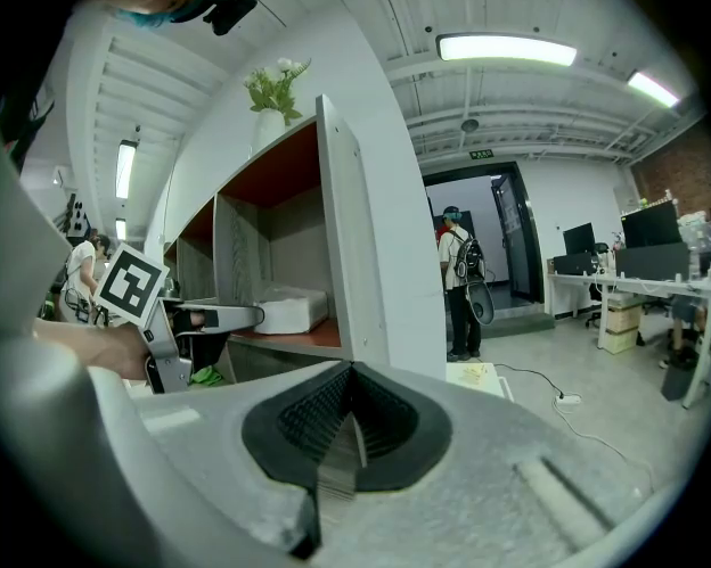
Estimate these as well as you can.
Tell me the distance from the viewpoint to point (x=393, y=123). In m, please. around 0.242 m
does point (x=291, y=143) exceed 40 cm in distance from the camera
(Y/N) N
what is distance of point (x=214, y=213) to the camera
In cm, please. around 25.5 cm
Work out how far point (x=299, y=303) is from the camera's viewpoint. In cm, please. around 22.7 cm
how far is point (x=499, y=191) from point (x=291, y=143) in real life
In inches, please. around 161.7 in
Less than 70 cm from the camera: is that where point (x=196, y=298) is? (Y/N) Y
